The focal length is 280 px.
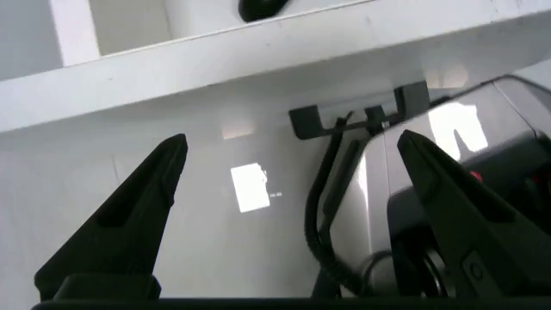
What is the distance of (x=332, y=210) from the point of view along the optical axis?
457 mm

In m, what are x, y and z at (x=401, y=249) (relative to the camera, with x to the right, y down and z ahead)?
(0.209, 0.143, 0.448)

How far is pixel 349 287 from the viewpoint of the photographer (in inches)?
16.93

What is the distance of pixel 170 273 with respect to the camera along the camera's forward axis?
665 millimetres

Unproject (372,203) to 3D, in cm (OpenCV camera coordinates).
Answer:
(15.5, 6.7, 43.0)

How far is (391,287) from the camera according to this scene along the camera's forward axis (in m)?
0.434

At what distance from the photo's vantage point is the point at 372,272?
1.404 feet

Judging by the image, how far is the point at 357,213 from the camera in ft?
1.435

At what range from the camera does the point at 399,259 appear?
1.450 ft

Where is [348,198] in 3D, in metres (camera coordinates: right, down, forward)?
(0.121, 0.060, 0.442)

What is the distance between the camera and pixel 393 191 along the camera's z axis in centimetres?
42.7

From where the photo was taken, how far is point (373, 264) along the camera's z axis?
42.9 cm

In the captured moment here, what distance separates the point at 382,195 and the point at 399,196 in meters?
0.027
